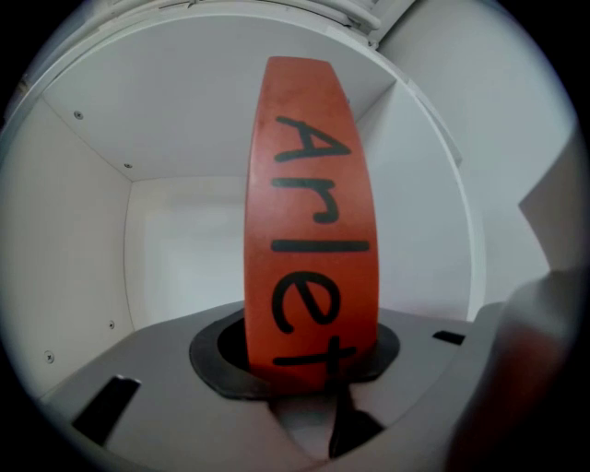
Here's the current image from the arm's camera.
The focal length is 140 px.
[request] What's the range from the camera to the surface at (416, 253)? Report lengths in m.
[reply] Around 0.092 m.
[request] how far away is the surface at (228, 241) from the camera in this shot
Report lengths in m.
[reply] Somewhere near 0.222 m.
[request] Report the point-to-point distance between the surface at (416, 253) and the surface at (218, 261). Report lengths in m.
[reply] About 0.257 m.
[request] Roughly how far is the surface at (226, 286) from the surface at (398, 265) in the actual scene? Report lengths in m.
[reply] ~0.239 m
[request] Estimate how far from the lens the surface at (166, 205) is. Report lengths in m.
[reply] Maybe 0.190 m.
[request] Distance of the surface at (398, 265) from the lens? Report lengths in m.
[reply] The surface at (398, 265) sits about 0.106 m away.
